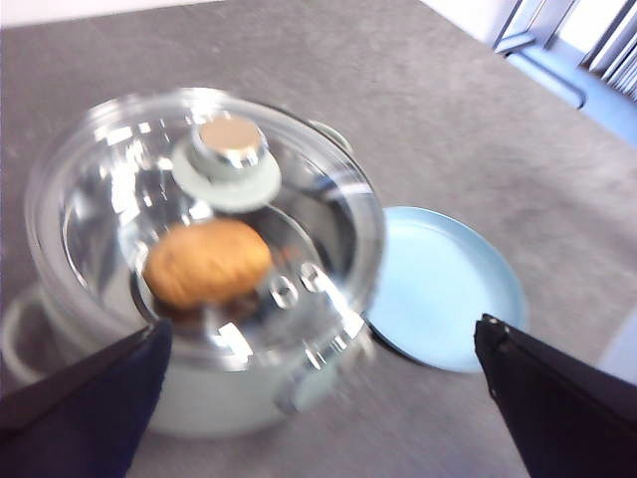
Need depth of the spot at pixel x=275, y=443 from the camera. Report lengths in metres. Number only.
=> 0.362
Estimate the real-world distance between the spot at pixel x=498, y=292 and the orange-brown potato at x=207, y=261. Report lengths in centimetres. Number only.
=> 33.5
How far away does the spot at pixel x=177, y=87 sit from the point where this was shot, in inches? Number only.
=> 23.9
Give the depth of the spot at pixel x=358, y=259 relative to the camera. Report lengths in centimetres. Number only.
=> 33.2
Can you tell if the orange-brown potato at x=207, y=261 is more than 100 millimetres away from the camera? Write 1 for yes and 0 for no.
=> 1
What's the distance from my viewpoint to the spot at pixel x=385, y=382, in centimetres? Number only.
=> 41.7
